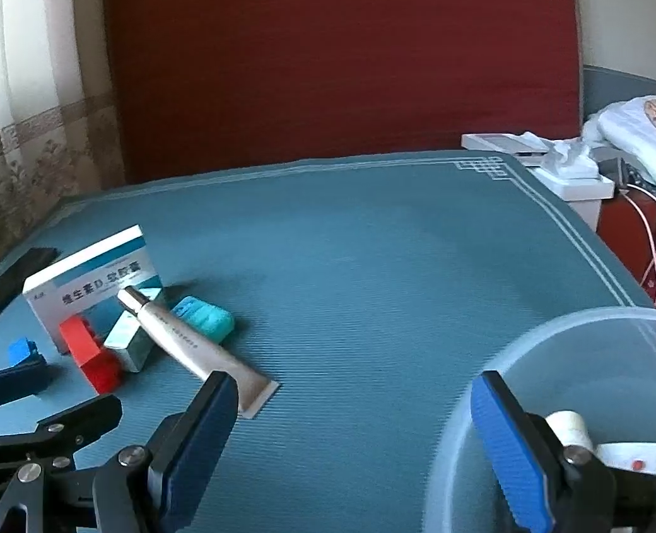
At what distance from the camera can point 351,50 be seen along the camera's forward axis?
3.593 feet

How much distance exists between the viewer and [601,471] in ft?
0.190

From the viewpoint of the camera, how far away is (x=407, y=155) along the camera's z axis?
1.785 feet

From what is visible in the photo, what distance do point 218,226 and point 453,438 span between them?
13.37 inches

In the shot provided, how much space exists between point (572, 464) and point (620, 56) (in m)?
2.104

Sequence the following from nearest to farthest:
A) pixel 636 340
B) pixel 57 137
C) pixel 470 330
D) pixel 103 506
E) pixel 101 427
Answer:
pixel 103 506 < pixel 101 427 < pixel 636 340 < pixel 470 330 < pixel 57 137

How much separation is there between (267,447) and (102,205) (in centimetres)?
50.7

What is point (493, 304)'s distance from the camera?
260mm

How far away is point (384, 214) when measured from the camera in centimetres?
39.5

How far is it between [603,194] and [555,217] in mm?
584

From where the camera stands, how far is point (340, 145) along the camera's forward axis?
48.47 inches

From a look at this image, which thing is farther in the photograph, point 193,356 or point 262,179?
point 262,179

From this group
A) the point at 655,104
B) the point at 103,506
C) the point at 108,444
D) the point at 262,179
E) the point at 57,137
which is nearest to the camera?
the point at 103,506

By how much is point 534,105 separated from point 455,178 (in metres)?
1.099

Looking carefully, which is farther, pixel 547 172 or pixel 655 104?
pixel 655 104

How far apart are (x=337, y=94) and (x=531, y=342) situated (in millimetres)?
1145

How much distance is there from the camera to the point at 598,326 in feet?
0.578

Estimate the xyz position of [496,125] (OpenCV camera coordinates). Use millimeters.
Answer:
(600, -515, 1247)

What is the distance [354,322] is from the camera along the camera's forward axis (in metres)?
0.263

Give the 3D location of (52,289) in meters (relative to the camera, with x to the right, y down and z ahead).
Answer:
(-0.210, 0.016, 0.240)

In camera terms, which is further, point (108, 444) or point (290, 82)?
point (290, 82)

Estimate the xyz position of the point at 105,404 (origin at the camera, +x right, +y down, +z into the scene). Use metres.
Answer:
(-0.109, 0.065, 0.157)

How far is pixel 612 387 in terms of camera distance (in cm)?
17.4
